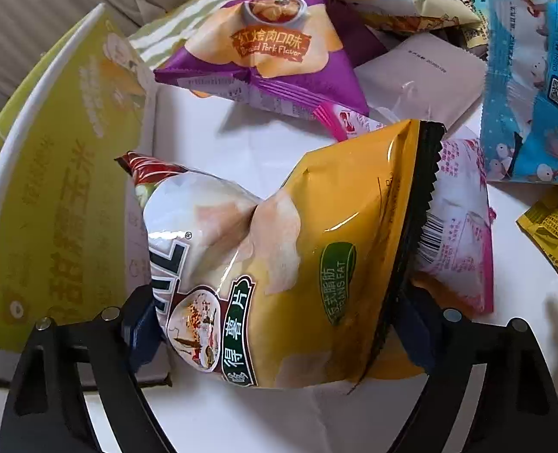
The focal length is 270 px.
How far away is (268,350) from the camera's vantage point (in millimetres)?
71

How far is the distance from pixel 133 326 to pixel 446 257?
120 mm

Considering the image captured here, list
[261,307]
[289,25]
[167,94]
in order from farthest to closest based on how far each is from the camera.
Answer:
[167,94] > [289,25] > [261,307]

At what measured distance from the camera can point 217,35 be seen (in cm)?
14.0

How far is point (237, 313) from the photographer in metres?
0.073

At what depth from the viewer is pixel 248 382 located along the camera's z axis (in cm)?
7.3

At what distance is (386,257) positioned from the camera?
2.97 inches

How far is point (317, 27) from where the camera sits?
5.14 inches

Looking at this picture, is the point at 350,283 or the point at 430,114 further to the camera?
the point at 430,114

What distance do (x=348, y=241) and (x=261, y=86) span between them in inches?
5.16

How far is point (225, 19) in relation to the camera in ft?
0.446

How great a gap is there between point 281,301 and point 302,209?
0.026 meters

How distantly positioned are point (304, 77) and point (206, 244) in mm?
123

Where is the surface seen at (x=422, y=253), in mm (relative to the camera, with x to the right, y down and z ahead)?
(58, 12, 97)

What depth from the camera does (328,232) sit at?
2.75 inches

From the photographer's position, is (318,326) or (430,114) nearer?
(318,326)

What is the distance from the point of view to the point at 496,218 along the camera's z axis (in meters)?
0.119

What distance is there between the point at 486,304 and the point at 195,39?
9.30 inches

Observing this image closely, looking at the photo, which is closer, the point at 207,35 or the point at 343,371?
the point at 343,371

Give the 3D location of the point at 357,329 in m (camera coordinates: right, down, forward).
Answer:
(0.026, 0.036, 0.083)

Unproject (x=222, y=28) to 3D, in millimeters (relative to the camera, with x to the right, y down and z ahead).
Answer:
(-39, -130, 138)

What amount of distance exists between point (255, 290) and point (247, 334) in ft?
0.044

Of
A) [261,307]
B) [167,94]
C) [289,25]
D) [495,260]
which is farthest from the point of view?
[167,94]
